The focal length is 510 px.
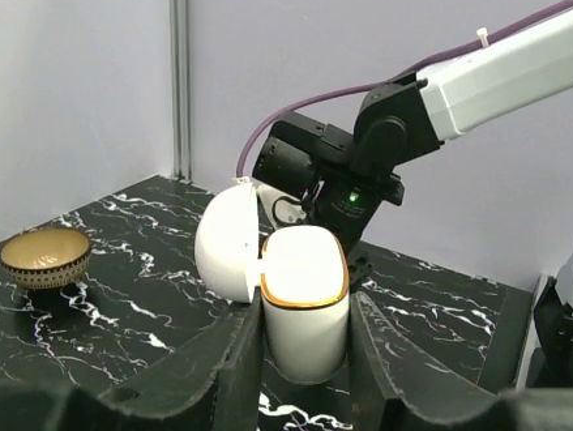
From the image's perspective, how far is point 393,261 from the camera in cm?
81.5

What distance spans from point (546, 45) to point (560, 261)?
20.80 inches

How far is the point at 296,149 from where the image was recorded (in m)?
0.452

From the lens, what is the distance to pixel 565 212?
0.762 meters

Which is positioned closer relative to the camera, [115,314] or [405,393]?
[405,393]

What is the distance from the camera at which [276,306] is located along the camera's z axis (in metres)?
0.121

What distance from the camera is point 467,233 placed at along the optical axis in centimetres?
85.1

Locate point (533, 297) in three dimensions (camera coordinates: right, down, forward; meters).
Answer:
(0.381, 0.126, 0.762)

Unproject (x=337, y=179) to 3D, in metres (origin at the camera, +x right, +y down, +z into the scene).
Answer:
(0.046, -0.032, 0.460)

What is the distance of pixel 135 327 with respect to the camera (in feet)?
2.081

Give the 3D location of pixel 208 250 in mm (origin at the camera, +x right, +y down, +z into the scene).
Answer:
(-20, 9, 129)

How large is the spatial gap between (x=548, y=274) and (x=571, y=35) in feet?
1.789

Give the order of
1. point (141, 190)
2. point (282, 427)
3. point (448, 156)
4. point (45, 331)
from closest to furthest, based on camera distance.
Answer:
point (282, 427), point (45, 331), point (448, 156), point (141, 190)

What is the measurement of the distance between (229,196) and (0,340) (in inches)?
22.68

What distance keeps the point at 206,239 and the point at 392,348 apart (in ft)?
0.183

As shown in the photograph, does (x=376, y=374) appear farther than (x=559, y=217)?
No

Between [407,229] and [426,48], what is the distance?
12.06 inches

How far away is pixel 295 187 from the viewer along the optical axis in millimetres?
461

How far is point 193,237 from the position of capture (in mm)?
845

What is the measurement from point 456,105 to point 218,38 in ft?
2.150

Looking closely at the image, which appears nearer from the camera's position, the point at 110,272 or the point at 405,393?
the point at 405,393

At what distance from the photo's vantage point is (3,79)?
2.382 ft

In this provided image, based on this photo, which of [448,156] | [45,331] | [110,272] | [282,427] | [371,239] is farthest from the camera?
[371,239]
